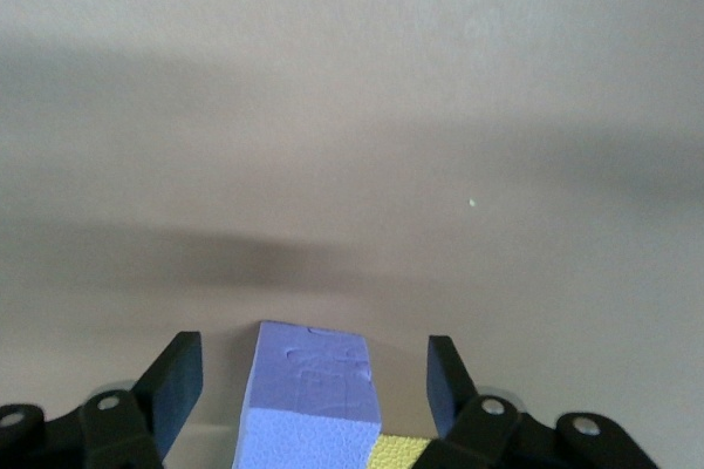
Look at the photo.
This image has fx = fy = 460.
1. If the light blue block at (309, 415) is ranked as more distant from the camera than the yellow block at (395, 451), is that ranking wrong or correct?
Wrong
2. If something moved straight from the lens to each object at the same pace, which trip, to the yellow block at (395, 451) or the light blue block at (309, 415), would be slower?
The yellow block
